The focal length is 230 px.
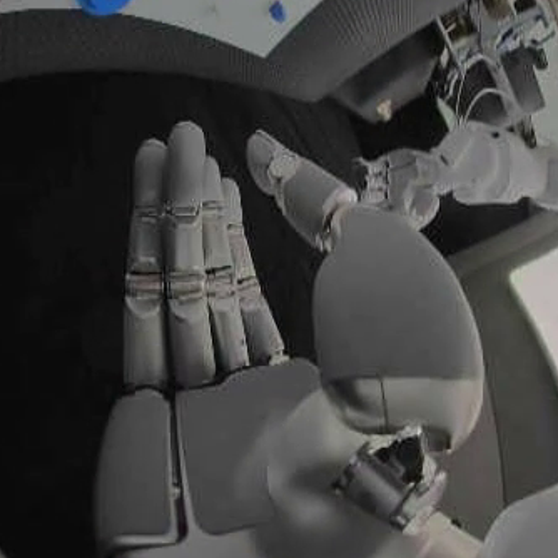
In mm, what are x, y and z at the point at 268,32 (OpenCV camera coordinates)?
(-21, -315, 270)

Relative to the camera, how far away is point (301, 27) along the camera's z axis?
289 mm

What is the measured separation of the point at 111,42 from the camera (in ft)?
0.481

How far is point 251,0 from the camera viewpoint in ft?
0.640

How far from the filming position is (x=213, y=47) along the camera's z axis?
0.249 meters

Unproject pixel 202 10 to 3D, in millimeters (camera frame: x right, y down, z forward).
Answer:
(-97, -250, 178)

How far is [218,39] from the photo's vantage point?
23.7 cm

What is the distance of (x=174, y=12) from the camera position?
16.0cm

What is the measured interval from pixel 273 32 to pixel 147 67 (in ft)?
0.675

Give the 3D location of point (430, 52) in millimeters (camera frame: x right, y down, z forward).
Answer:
(880, -1010, 824)

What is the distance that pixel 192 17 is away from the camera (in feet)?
0.591

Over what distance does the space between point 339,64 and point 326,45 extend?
0.141m

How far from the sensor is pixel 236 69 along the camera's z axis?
12.83 inches

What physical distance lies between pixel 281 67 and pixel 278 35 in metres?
0.112

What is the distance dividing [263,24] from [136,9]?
0.195 meters

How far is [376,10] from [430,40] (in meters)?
0.960

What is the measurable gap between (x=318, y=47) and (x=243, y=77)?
18.1cm

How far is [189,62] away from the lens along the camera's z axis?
0.830ft
